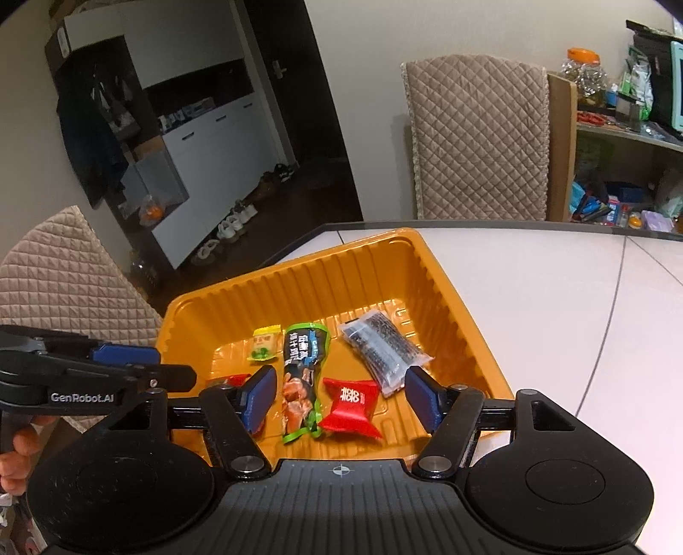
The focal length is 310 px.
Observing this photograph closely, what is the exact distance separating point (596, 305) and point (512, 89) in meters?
0.748

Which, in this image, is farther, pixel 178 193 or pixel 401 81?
pixel 178 193

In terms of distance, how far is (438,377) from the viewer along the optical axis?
0.814ft

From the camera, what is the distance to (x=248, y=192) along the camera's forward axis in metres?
2.541

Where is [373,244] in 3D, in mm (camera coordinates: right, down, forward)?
(31, -49, 305)

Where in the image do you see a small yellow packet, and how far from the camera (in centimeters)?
(264, 343), 31.6 centimeters

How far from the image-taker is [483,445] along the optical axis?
199 mm

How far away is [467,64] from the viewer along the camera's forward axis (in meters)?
0.674

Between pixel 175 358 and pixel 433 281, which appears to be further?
pixel 175 358

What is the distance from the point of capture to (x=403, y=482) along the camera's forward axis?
0.052m

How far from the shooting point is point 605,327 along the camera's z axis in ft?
0.777

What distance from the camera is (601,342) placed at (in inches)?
8.99

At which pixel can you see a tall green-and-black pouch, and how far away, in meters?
(303, 376), 0.260 meters

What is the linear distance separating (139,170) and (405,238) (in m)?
2.288

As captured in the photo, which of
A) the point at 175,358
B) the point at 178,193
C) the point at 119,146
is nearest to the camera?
the point at 175,358

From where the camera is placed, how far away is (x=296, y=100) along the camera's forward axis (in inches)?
99.01

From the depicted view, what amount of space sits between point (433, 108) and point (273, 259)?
27.52 inches

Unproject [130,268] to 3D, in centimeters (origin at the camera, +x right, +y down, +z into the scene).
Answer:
(-149.0, -18.7, 190.2)

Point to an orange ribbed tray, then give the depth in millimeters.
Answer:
(453, 299), 228 millimeters
